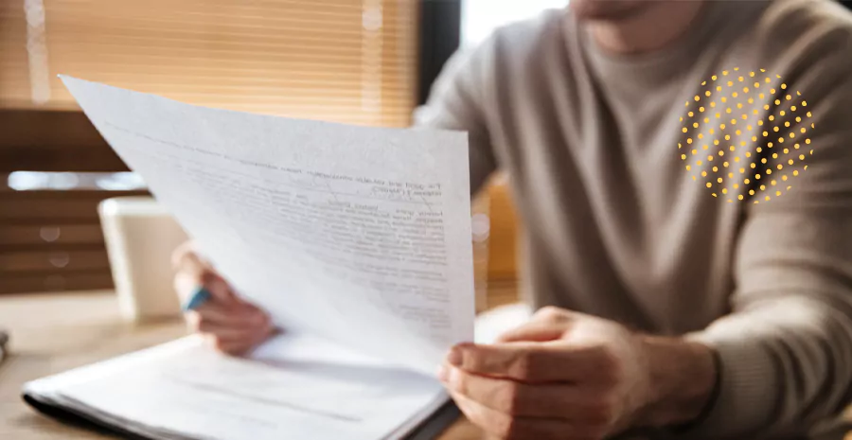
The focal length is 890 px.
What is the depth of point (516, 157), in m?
0.770
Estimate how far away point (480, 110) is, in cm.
78.9
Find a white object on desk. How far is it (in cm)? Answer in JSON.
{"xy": [141, 255], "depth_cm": 66.3}
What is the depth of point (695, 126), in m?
0.636
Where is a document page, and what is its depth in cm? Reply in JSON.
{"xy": [312, 216], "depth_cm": 45.5}
